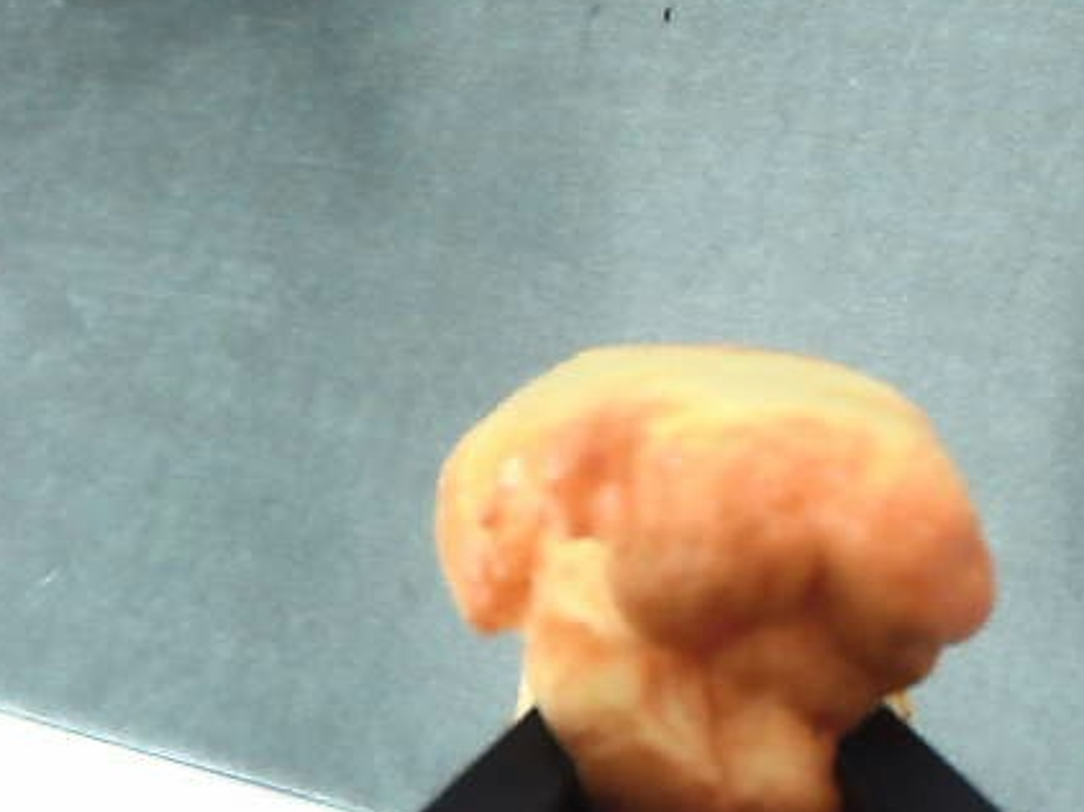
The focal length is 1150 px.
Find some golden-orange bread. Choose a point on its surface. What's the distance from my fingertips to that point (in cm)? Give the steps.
Where the fingertips would meet: at (711, 691), depth: about 12.3 cm
Golden-orange bread: at (729, 544), depth: about 8.6 cm
Ahead = object depth - fingertip depth = 8.6 - 12.3 = -3.7 cm
Right of the fingertips: about 0.1 cm
Down from the fingertips: about -2.0 cm
Straight-line distance = sqrt(ahead^2 + right^2 + down^2) = sqrt((-3.7)^2 + 0.1^2 + (-2.0)^2) = 4.2 cm
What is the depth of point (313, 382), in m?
0.379
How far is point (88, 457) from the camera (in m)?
0.400
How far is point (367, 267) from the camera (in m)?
0.378
